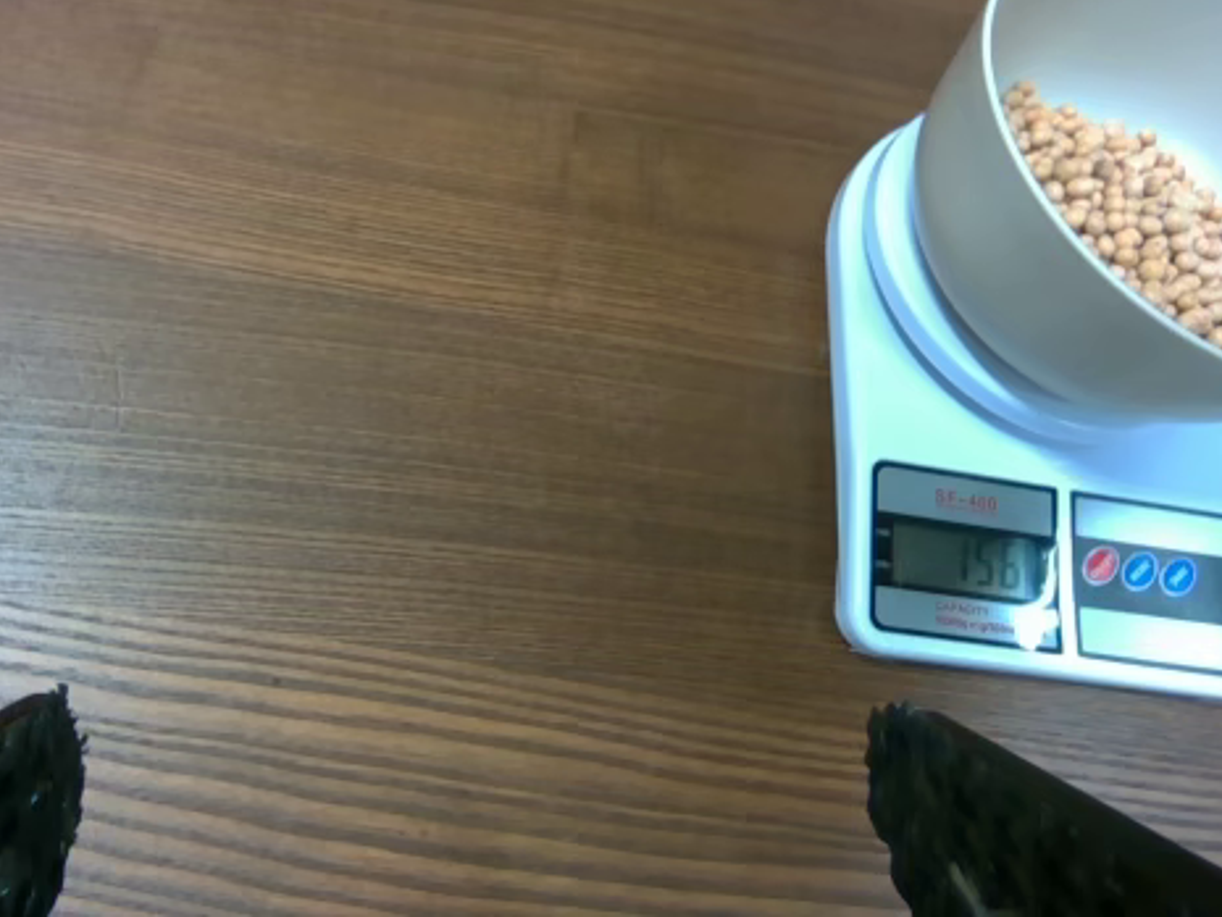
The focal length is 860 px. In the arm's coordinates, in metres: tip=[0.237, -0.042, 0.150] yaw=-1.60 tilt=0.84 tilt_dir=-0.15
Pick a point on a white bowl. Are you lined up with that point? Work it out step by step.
White bowl: at (1181, 51)
Where the gripper would land, going straight down: (413, 770)
Error right in the picture ~ 0.254 m
Error up in the picture ~ 0.240 m
Picture right, in the arm's axes = (cos(yaw), sin(yaw)) = (cos(-1.60), sin(-1.60)) = (-0.029, -1.000)
Picture up, in the arm's axes = (-sin(yaw), cos(yaw)) = (1.000, -0.029)
Move = error right * picture right + error up * picture up = 0.254 * (-0.029, -1.000) + 0.240 * (1.000, -0.029) = (0.233, -0.261) m
New position = tip + move = (0.237, -0.042) + (0.233, -0.261) = (0.470, -0.303) m
Distance to move = sqrt(0.233**2 + (-0.261)**2) = 0.350 m
Lined up (within 0.02 m)? 0.350 >= 0.02, so no
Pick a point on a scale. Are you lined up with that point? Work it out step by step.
Scale: at (1052, 526)
Where the gripper would land, going straight down: (413, 770)
Error right in the picture ~ 0.208 m
Error up in the picture ~ 0.078 m
Picture right, in the arm's axes = (cos(yaw), sin(yaw)) = (cos(-1.60), sin(-1.60)) = (-0.029, -1.000)
Picture up, in the arm's axes = (-sin(yaw), cos(yaw)) = (1.000, -0.029)
Move = error right * picture right + error up * picture up = 0.208 * (-0.029, -1.000) + 0.078 * (1.000, -0.029) = (0.072, -0.210) m
New position = tip + move = (0.237, -0.042) + (0.072, -0.210) = (0.309, -0.252) m
Distance to move = sqrt(0.072**2 + (-0.210)**2) = 0.222 m
Lined up (within 0.02 m)? 0.222 >= 0.02, so no
